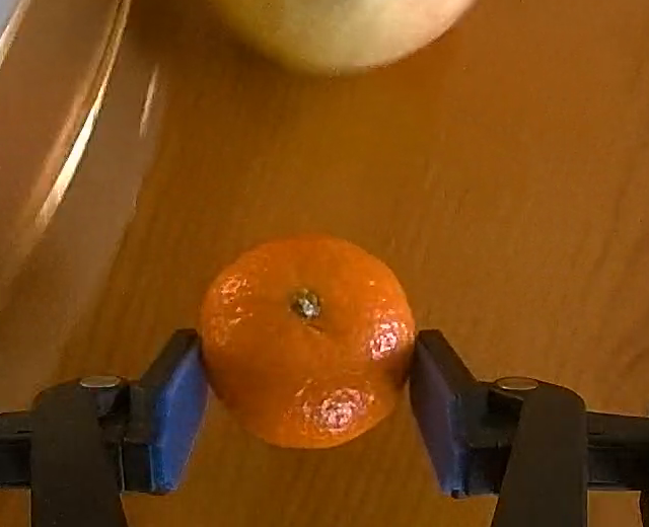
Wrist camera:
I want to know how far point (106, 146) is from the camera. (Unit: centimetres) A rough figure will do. The camera is 19 centimetres from point (106, 146).
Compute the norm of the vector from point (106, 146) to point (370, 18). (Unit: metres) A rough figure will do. Roughly 0.08 metres in a straight line.
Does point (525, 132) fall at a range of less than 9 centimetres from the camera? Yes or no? No
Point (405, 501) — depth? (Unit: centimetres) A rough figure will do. 19 centimetres from the camera.
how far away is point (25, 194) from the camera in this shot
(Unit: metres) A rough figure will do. Somewhere near 0.16 metres.
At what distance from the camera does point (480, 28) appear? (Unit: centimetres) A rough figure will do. It's roughly 23 centimetres from the lens.
